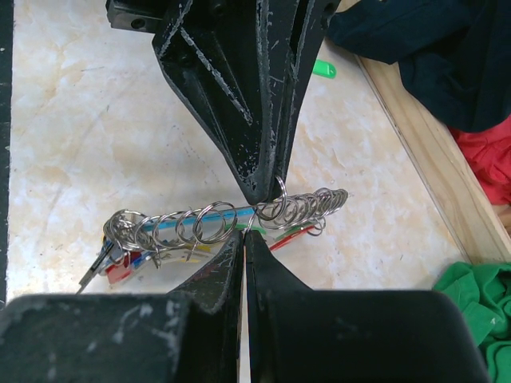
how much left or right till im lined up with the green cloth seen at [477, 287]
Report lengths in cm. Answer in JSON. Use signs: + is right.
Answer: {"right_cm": 23.7}
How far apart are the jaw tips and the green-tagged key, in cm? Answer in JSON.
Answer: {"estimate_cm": 31.7}
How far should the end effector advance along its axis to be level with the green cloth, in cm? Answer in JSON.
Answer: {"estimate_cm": 5.2}
